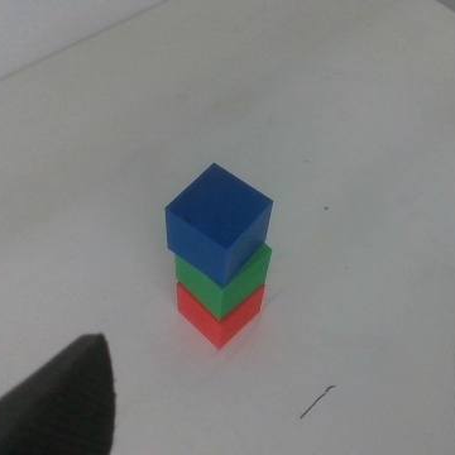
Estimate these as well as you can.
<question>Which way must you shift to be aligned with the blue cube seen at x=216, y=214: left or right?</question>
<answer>left</answer>
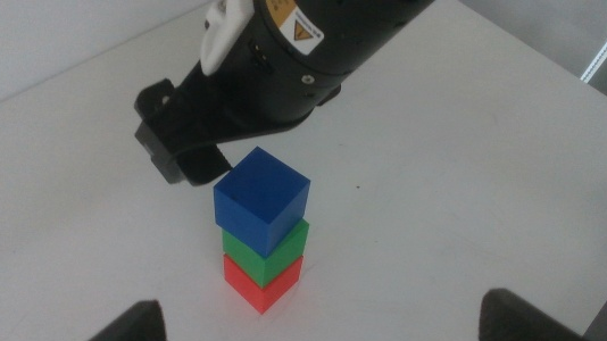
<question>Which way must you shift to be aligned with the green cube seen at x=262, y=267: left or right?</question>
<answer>left</answer>
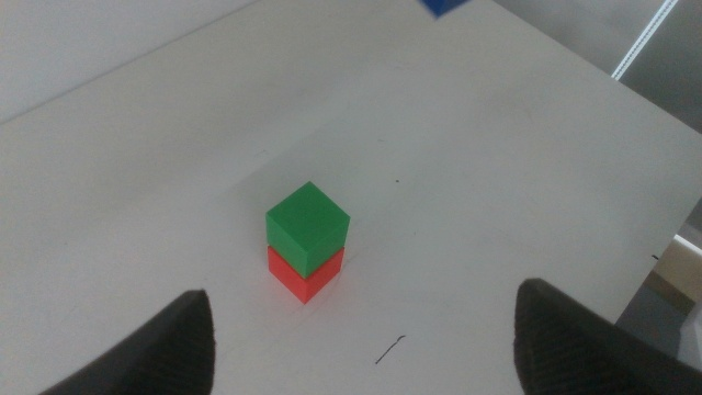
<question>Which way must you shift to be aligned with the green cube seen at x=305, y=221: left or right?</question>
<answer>left</answer>
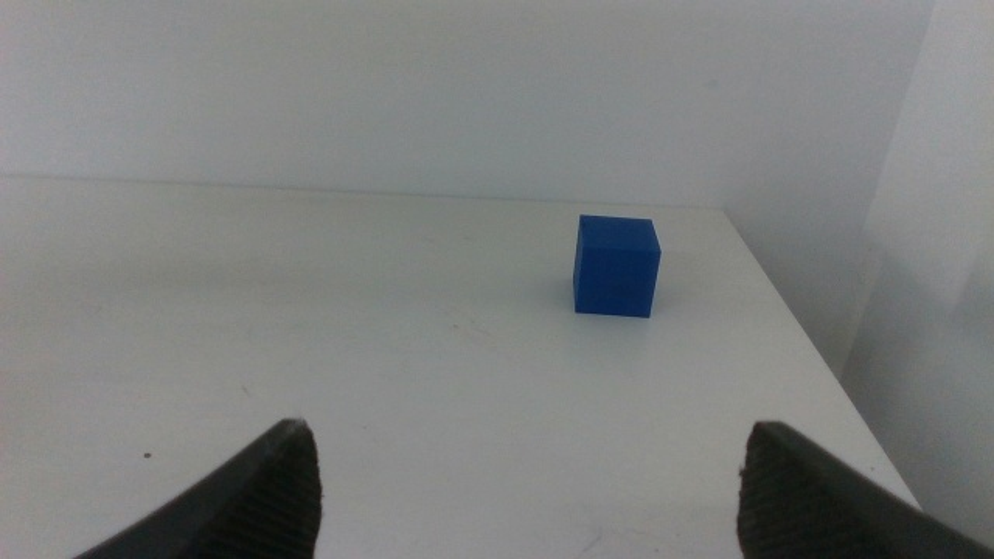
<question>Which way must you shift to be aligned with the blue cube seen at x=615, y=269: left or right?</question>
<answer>right</answer>
